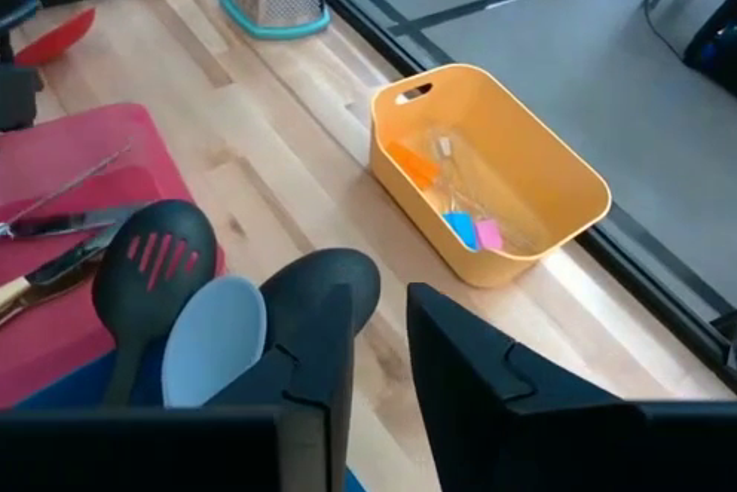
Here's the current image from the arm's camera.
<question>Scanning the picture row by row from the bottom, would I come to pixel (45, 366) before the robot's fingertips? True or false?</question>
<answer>True.</answer>
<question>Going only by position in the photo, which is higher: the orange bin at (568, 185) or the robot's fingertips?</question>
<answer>The orange bin at (568, 185).</answer>
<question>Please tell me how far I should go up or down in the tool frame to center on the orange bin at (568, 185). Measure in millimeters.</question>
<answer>Down by 63 mm.</answer>
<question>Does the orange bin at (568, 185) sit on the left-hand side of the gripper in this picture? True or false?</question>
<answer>False.</answer>
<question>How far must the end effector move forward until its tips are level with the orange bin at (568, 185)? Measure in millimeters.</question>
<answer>332 mm.</answer>
